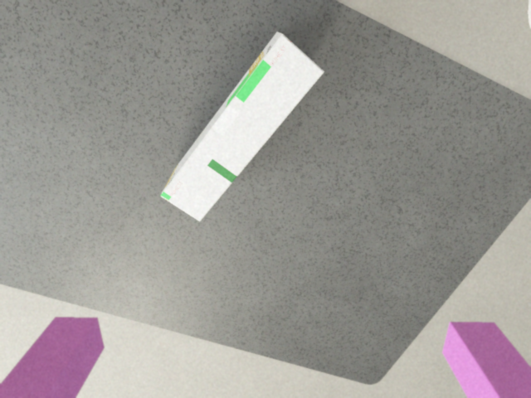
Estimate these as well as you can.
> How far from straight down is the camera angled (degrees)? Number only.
26
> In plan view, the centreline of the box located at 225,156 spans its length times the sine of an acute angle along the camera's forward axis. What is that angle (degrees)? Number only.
51
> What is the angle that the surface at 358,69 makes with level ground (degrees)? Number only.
0
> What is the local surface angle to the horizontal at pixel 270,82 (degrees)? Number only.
0
